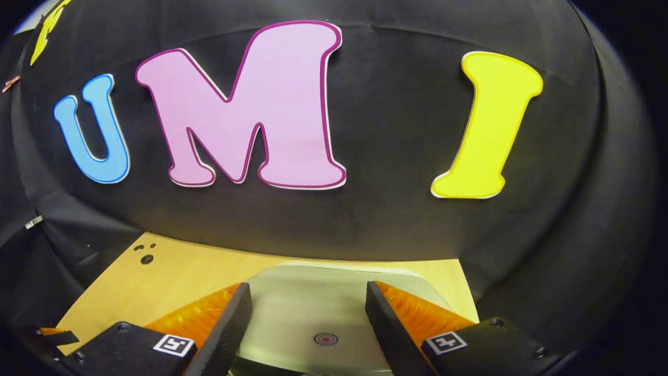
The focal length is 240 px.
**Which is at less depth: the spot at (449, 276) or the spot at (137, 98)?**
The spot at (137, 98)

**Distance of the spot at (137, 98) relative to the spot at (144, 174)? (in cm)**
20.2 centimetres

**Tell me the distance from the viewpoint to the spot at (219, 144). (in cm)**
34.6 centimetres

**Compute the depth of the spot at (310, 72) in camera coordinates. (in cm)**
27.3 centimetres

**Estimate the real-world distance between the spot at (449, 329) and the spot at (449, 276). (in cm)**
55.5 centimetres

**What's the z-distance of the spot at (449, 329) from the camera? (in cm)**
8.2 centimetres

